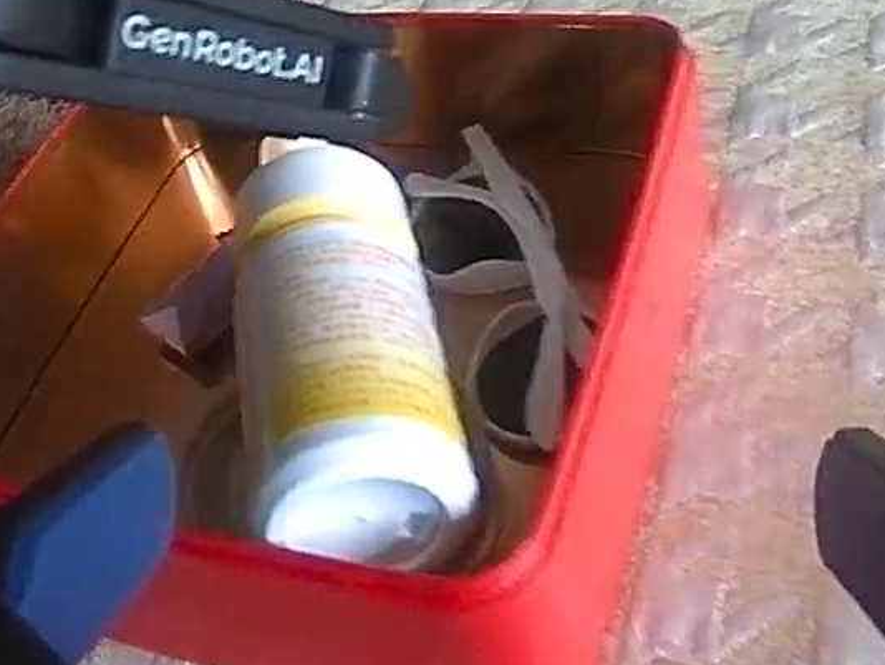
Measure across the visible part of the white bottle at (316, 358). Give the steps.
Physical size ~ 4.5 cm
Edges: (237, 365), (441, 349)
Apparent size = sqrt((441 - 237)**2 + (365 - 349)**2) = 205 px
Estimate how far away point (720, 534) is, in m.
0.28
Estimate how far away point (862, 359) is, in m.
0.31
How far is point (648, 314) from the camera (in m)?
0.29
